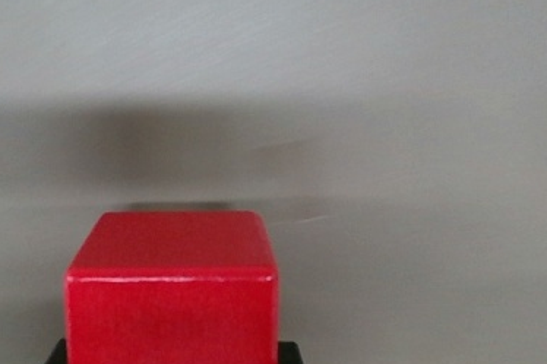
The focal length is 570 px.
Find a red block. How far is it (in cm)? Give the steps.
Location: (170, 290)
Edge pixels: (68, 335), (277, 335)
Size in the image = 277 − 68 = 209 px
Physical size ≈ 5.0 cm
Depth = focal length × physical size / size in the image = 570 × 5.0 / 209 = 13.6 cm
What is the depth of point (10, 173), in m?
0.196
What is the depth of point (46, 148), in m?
0.196
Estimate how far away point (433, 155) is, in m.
0.206
